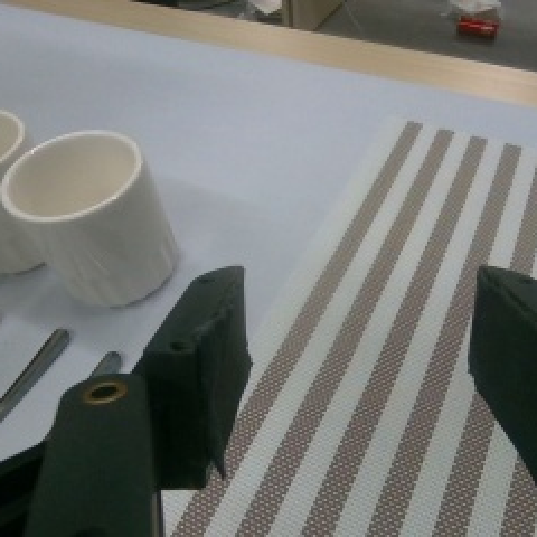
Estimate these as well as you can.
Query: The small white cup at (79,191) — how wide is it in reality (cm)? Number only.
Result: 6.1
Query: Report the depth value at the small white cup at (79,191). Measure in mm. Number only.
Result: 251
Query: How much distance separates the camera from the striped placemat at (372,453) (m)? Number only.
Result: 0.201
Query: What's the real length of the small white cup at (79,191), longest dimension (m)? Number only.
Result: 0.085
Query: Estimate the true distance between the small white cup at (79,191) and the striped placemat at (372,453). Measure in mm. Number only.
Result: 193
